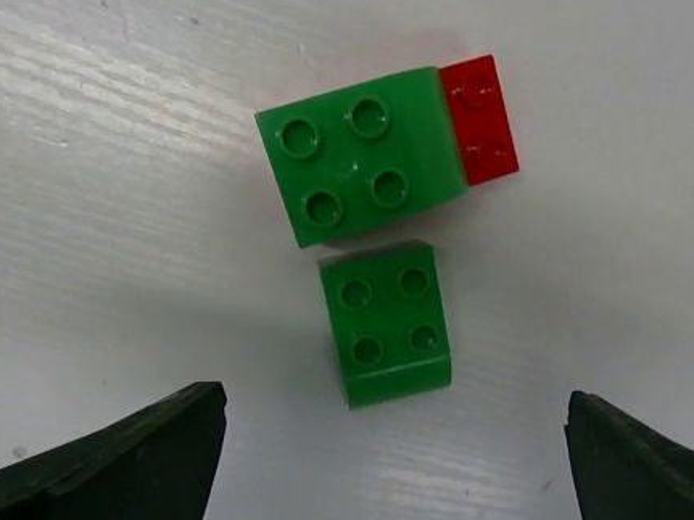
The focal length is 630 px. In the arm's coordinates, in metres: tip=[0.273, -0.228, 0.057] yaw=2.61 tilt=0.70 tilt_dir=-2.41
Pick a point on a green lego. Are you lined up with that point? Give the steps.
Green lego: at (364, 156)
Going straight down, the gripper lands at: (370, 369)
Offset right in the picture ≈ -0.004 m
Offset up in the picture ≈ 0.057 m
Picture right, in the arm's axes = (cos(yaw), sin(yaw)) = (cos(2.61), sin(2.61)) = (-0.862, 0.507)
Picture up, in the arm's axes = (-sin(yaw), cos(yaw)) = (-0.507, -0.862)
Move = offset right × picture right + offset up × picture up = -0.004 × (-0.862, 0.507) + 0.057 × (-0.507, -0.862) = (-0.025, -0.051) m
Target = tip + move = (0.273, -0.228) + (-0.025, -0.051) = (0.248, -0.279) m
Length of the move = √((-0.025)² + (-0.051)²) = 0.057 m
Lined up (within 0.02 m)? 0.057 ≥ 0.02, so no
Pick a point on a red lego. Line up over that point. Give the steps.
Red lego: at (472, 86)
Going straight down, the gripper lands at: (370, 369)
Offset right in the picture ≈ 0.028 m
Offset up in the picture ≈ 0.075 m
Picture right, in the arm's axes = (cos(yaw), sin(yaw)) = (cos(2.61), sin(2.61)) = (-0.862, 0.507)
Picture up, in the arm's axes = (-sin(yaw), cos(yaw)) = (-0.507, -0.862)
Move = offset right × picture right + offset up × picture up = 0.028 × (-0.862, 0.507) + 0.075 × (-0.507, -0.862) = (-0.062, -0.050) m
Target = tip + move = (0.273, -0.228) + (-0.062, -0.050) = (0.211, -0.278) m
Length of the move = √((-0.062)² + (-0.050)²) = 0.080 m
Lined up already (within 0.02 m)? 0.080 ≥ 0.02, so no
